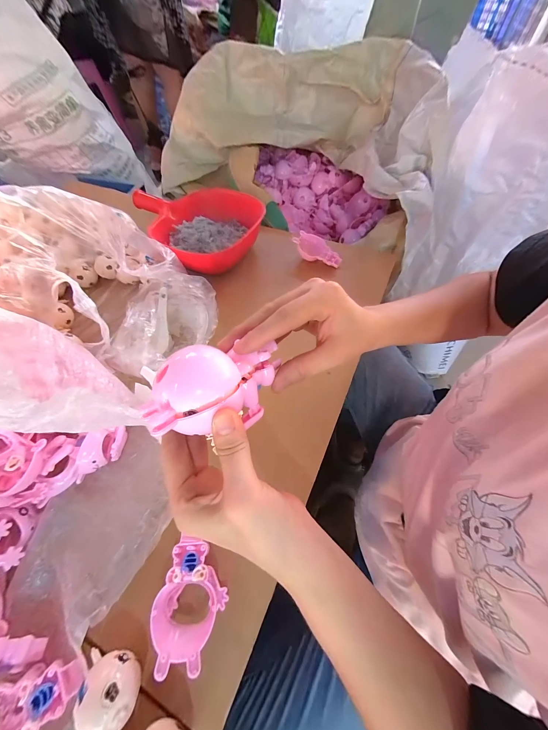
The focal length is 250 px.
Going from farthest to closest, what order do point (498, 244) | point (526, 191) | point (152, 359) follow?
point (498, 244), point (526, 191), point (152, 359)

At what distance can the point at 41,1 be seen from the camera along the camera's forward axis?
1.317 metres

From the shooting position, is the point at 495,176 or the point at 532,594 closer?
the point at 532,594

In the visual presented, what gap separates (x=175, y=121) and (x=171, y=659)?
981mm

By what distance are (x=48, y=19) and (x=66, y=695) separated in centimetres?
266.5

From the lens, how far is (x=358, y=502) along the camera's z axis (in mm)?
391

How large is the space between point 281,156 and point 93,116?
0.614 meters

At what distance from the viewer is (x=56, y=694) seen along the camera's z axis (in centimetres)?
22.3

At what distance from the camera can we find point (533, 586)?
4.86 inches

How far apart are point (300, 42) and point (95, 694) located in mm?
1798

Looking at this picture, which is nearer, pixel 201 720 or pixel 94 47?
pixel 201 720

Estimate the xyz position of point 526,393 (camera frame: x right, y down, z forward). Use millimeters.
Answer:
(163, 19, 163)

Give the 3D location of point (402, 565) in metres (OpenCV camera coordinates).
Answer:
(0.151, 0.237, 0.296)

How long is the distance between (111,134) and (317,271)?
3.054 feet

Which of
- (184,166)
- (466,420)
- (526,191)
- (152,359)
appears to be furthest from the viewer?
(184,166)

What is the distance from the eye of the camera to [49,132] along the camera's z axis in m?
0.741

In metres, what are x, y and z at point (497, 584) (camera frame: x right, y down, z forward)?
(0.121, 0.120, 0.137)

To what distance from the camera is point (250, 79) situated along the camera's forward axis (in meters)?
0.598

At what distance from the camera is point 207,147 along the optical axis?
64.2 cm

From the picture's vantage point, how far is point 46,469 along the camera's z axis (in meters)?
0.295

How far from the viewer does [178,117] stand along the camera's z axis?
62.7cm

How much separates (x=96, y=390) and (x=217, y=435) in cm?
24.7

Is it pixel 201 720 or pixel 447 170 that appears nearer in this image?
pixel 201 720
